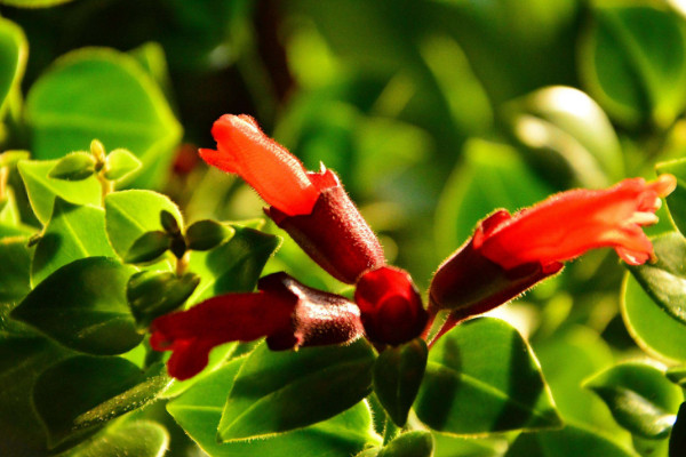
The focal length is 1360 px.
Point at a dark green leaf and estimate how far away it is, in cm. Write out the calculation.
Position in the image: (295, 389)
Edges: (222, 415), (373, 361)
Span in pixels = sqrt((373 - 222)**2 + (415 - 361)**2) = 160 px
Physical span ~ 3.1 cm
Depth = focal length * physical span / span in pixels = 1360 * 3.1 / 160 = 26.4 cm
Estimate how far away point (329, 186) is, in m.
0.28
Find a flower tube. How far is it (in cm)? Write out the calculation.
Position in the image: (545, 243)
Edges: (431, 294), (673, 186)
Span in pixels = sqrt((673 - 431)**2 + (294 - 186)**2) = 265 px
Physical span ~ 5.1 cm
Depth = focal length * physical span / span in pixels = 1360 * 5.1 / 265 = 26.2 cm
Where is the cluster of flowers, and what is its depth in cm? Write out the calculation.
Position in the image: (366, 261)
Edges: (156, 320), (654, 219)
Span in pixels = sqrt((654 - 156)**2 + (320 - 219)**2) = 508 px
Physical span ~ 9.8 cm
Depth = focal length * physical span / span in pixels = 1360 * 9.8 / 508 = 26.2 cm
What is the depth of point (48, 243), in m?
0.28
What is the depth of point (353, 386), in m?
0.26
